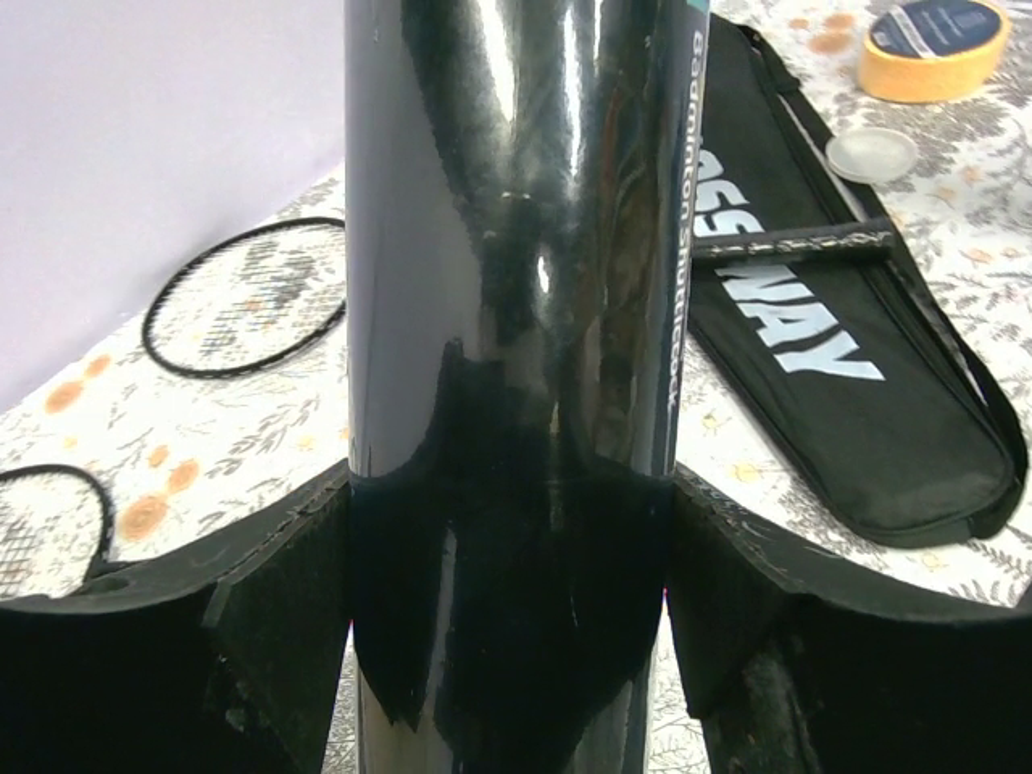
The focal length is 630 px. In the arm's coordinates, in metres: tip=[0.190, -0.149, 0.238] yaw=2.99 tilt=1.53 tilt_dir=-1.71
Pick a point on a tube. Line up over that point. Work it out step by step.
Tube: pixel (518, 291)
Spot straight below the gripper: (510, 474)
Gap right in the image ≈ 0.017 m
Gap up in the image ≈ -0.006 m, ignoring height (the point only appears above the landing spot because of the viewpoint)
Image right, in the arm's axes = (cos(yaw), sin(yaw)) = (cos(2.99), sin(2.99)) = (-0.989, 0.151)
Image up, in the arm's axes = (-sin(yaw), cos(yaw)) = (-0.151, -0.989)
Move = gap right × image right + gap up × image up = 0.017 × (-0.989, 0.151) + (-0.006) × (-0.151, -0.989) = (-0.016, 0.009) m
New position = tip + move = (0.190, -0.149) + (-0.016, 0.009) = (0.174, -0.140) m
Distance to move = √((-0.016)² + 0.009²) = 0.018 m
Lined up before the move (within 0.02 m)? 0.018 < 0.02, so yes
